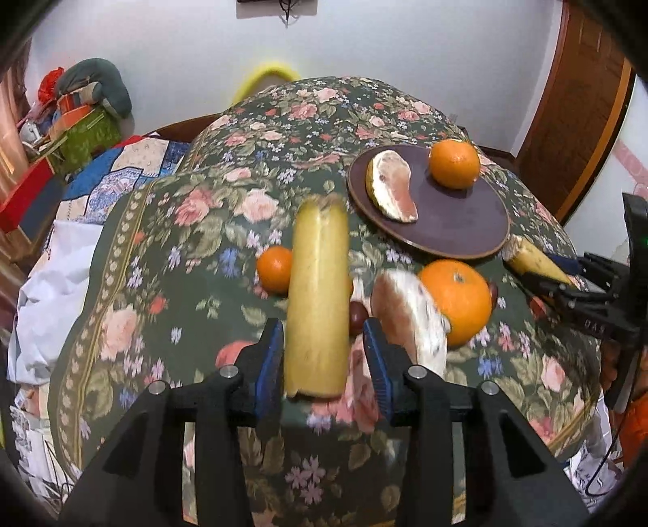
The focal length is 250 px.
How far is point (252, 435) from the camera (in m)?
0.110
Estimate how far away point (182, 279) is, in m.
0.175
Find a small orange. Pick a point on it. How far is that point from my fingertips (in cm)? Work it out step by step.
Where the fingertips would meet: at (324, 326), depth ≈ 13.1 cm
Small orange: at (276, 270), depth ≈ 16.1 cm
Forward = object depth - fingertip depth = 16.1 - 13.1 = 3.0 cm
Right of the fingertips ≈ -3.2 cm
Down from the fingertips ≈ -2.9 cm
Total distance = √(forward² + right² + down²) = √(3.0² + (-3.2)² + (-2.9)²) = 5.3 cm
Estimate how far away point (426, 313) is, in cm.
12.6
